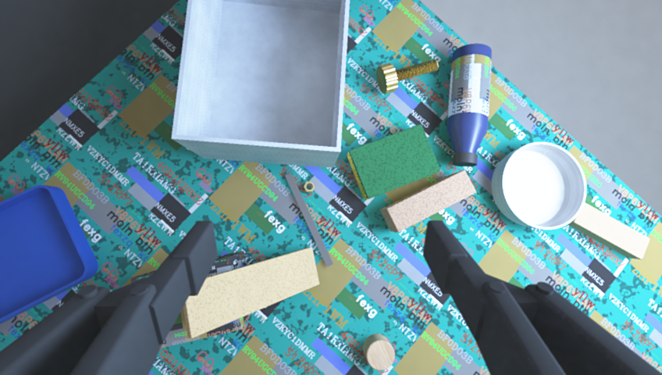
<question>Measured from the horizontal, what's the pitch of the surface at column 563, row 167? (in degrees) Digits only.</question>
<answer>80</answer>
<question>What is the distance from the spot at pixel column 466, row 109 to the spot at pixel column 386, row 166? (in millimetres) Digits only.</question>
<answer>123</answer>
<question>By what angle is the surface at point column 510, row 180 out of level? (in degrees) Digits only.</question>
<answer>0</answer>
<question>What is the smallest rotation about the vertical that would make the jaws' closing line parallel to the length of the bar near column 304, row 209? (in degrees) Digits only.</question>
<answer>65</answer>
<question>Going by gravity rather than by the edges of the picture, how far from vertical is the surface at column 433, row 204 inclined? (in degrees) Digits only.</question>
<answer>90</answer>
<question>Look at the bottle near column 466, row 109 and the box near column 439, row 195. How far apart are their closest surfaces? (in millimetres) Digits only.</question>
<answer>9</answer>
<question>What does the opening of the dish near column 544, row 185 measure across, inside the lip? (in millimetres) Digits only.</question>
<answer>110</answer>
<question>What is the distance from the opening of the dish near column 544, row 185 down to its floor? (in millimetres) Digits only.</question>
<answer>30</answer>
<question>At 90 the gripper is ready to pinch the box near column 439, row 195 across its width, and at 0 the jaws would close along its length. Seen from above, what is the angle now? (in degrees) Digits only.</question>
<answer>26</answer>
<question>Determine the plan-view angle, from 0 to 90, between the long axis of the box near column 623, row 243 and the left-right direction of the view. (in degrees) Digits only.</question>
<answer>28</answer>
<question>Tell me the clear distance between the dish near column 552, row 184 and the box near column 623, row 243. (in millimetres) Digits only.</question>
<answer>8</answer>
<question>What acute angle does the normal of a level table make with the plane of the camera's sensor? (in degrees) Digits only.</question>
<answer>83</answer>
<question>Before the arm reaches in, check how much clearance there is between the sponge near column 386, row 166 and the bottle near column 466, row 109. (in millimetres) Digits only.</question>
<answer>20</answer>
